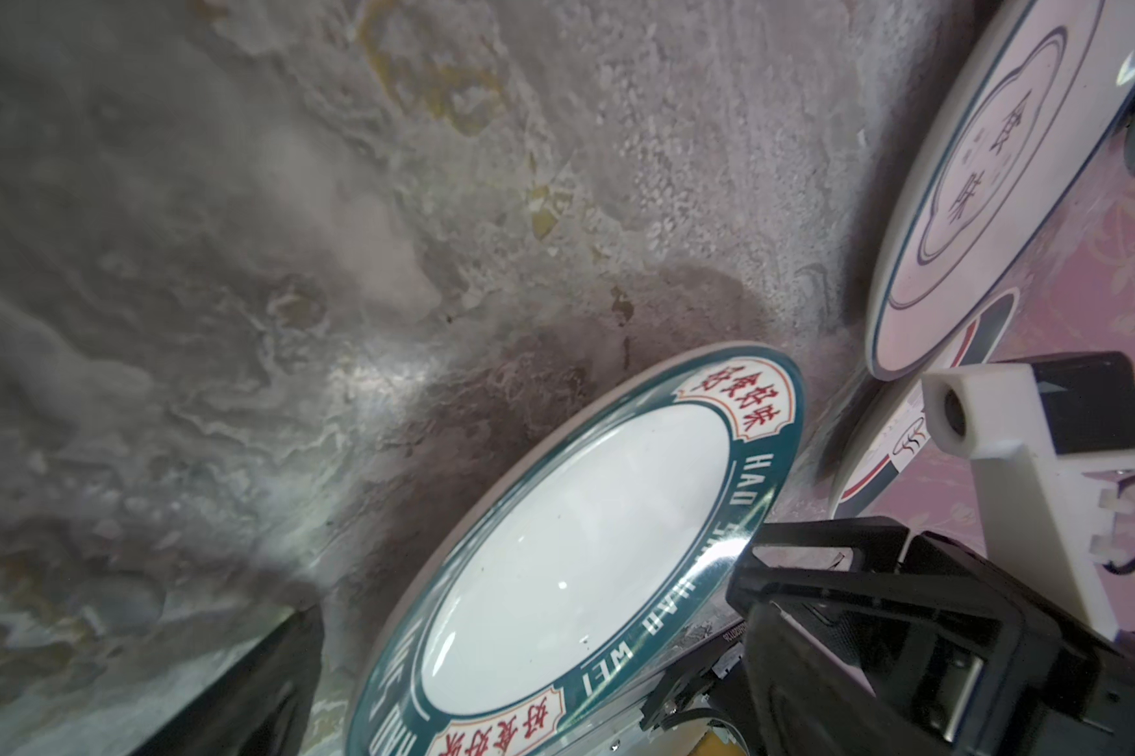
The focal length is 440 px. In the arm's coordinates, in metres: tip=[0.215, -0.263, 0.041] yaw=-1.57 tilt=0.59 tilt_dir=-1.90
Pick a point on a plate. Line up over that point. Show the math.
Plate: at (566, 579)
Going straight down, the gripper lands at: (464, 523)
Offset right in the picture: about 0.029 m
Offset up in the picture: about -0.040 m
Picture right, in the arm's axes = (cos(yaw), sin(yaw)) = (cos(-1.57), sin(-1.57)) = (0.001, -1.000)
Picture up, in the arm's axes = (-sin(yaw), cos(yaw)) = (1.000, 0.001)
Move = offset right * picture right + offset up * picture up = 0.029 * (0.001, -1.000) + (-0.040) * (1.000, 0.001) = (-0.040, -0.029) m
New position = tip + move = (0.215, -0.263) + (-0.040, -0.029) = (0.175, -0.292) m
Distance to move = sqrt((-0.040)^2 + (-0.029)^2) = 0.049 m
Lined up before the move (within 0.02 m)? 0.049 >= 0.02, so no
